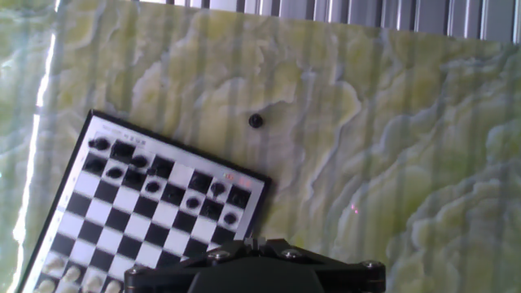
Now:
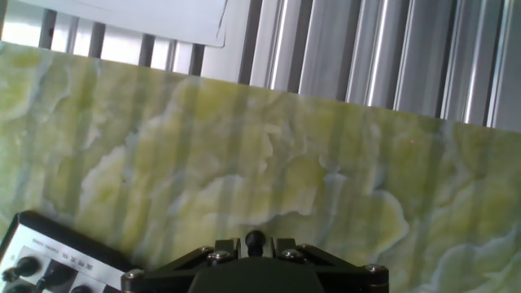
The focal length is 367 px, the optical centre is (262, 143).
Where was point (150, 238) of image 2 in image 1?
[183, 125]
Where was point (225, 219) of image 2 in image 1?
[234, 108]
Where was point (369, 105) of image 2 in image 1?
[329, 21]
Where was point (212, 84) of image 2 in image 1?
[218, 13]
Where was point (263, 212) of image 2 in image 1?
[260, 102]
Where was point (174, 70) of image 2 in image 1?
[191, 5]
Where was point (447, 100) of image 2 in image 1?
[383, 15]
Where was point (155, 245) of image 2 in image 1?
[186, 129]
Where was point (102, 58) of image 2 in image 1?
[141, 0]
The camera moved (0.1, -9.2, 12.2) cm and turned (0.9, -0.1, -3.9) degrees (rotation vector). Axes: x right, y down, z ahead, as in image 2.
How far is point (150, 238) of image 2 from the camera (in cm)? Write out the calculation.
Same point in image 1: (183, 125)
Lens distortion: small
Corrected for the turn = (183, 125) rotated by (-0.9, 0.1, 3.9) degrees = (185, 125)
Parallax in y = 125 - 238 = -113 px
Pixels from centre = 125 - 143 = -18 px
Depth = (focal length * move down - pixels from centre * move ahead) / parallax = (367 * (-9.2) - (-18) * 12.2) / (-113) = (-3376.4 - (-219.6)) / (-113) = -3156.8 / (-113) = 27.9 cm
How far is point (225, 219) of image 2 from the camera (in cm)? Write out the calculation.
Same point in image 1: (234, 108)
Lens distortion: small
Corrected for the turn = (234, 108) rotated by (-0.9, 0.1, 3.9) degrees = (237, 112)
Parallax in y = 112 - 219 = -107 px
Pixels from centre = 112 - 143 = -31 px
Depth = (focal length * move down - pixels from centre * move ahead) / parallax = (367 * (-9.2) - (-31) * 12.2) / (-107) = (-3376.4 - (-378.2)) / (-107) = -2998.2 / (-107) = 28.0 cm
